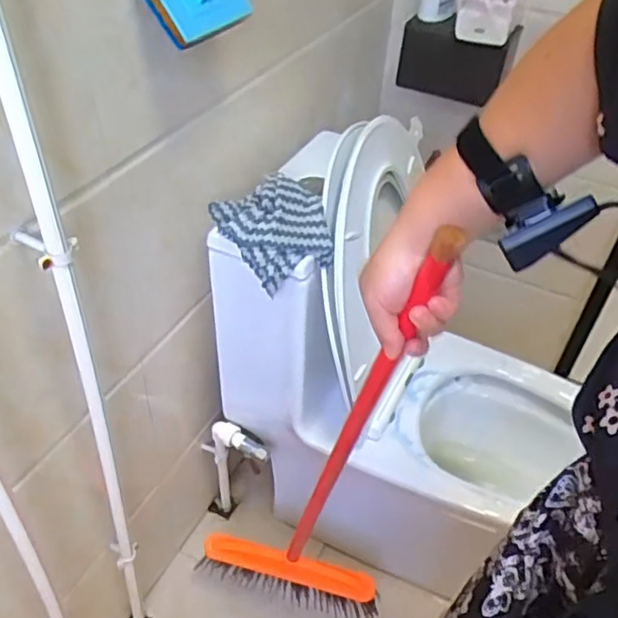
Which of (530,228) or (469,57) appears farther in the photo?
(469,57)

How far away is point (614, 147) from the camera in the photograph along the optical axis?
38.1 centimetres

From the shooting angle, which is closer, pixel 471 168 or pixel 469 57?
pixel 471 168

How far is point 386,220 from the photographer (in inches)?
39.32

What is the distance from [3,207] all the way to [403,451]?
0.702m

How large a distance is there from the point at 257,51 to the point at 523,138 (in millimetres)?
671

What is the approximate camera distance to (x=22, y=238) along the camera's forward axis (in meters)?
0.619

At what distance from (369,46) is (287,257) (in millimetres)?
569

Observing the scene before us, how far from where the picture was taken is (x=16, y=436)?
0.709m

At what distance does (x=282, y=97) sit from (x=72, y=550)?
0.787 metres

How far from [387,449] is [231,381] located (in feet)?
0.946

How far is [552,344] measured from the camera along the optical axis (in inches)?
60.73

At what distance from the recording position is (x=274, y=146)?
1076mm

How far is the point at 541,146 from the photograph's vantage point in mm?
420

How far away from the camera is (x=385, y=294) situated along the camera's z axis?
499mm

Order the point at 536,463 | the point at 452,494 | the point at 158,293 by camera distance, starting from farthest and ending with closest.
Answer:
1. the point at 536,463
2. the point at 452,494
3. the point at 158,293

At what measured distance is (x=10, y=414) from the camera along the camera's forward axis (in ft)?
2.271

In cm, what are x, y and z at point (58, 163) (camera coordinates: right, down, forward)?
(-26.3, -15.3, 65.8)

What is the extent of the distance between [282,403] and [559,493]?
0.685m

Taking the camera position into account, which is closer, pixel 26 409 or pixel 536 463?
pixel 26 409

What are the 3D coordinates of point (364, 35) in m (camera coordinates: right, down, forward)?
(0.099, -0.493, 1.158)

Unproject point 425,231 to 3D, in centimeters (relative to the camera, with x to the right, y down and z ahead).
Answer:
(8.6, -5.7, 47.4)

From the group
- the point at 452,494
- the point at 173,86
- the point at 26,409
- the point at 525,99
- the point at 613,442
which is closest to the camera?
the point at 613,442
